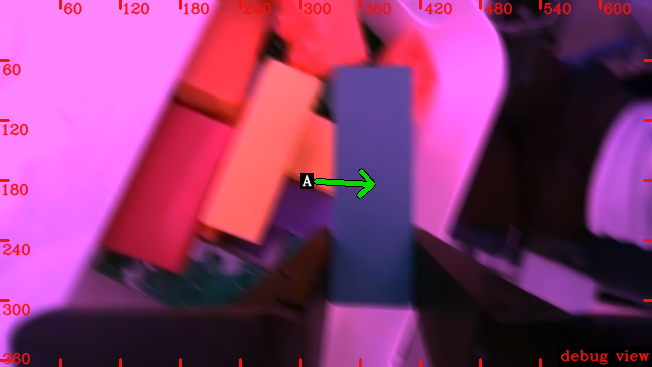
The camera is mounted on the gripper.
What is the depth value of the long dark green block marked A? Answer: roughly 9.9cm
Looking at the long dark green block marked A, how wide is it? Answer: roughly 2.4cm
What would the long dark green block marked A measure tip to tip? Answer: roughly 7.2cm
